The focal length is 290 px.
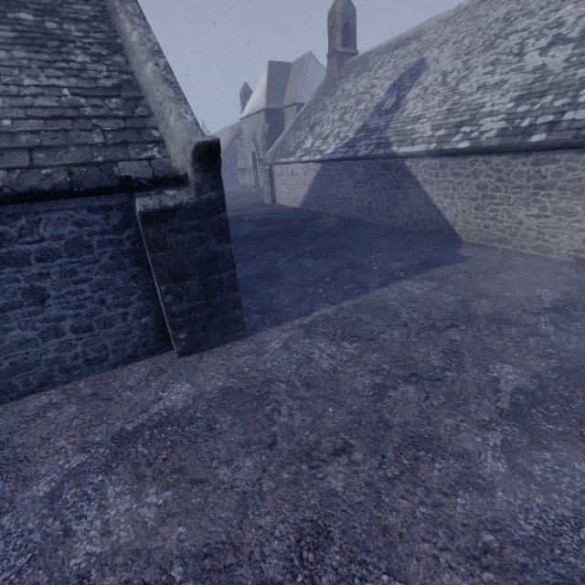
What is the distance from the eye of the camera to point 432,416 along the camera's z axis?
3.55 m

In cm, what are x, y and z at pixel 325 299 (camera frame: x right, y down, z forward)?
(76, 16, 669)

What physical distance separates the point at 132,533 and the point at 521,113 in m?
12.2

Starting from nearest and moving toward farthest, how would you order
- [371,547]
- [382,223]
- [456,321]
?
1. [371,547]
2. [456,321]
3. [382,223]

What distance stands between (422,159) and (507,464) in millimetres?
10491

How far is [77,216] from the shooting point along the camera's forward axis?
398 centimetres

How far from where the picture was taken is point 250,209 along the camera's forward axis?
20359mm

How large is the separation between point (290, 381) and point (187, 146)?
11.9ft

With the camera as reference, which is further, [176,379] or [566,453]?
[176,379]

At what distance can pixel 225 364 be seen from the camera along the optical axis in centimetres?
478

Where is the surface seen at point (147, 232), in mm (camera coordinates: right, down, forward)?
(-2055, -849, 4148)

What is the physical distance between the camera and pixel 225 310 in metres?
5.13

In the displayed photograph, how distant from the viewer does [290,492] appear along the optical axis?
2.87 metres

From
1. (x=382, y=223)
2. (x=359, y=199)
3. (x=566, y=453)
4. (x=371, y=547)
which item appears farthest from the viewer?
(x=359, y=199)

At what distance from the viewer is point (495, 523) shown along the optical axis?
251cm

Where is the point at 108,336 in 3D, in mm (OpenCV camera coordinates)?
(-2949, 710, 4684)

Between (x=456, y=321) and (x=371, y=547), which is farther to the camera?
(x=456, y=321)

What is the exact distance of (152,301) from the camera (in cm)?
482

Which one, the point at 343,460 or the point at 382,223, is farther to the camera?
the point at 382,223

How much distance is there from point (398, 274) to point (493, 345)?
10.9 ft

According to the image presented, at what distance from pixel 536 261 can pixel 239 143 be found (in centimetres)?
3404

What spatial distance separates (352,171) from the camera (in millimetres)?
14125

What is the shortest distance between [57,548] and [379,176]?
13.8 meters
